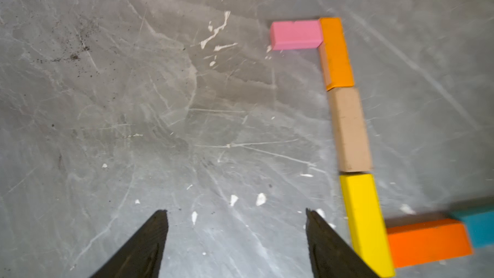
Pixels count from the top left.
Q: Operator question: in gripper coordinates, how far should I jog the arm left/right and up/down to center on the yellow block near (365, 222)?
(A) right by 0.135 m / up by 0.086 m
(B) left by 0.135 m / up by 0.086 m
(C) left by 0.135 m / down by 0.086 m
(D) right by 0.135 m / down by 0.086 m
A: D
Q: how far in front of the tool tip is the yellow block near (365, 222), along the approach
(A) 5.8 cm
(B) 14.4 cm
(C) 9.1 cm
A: A
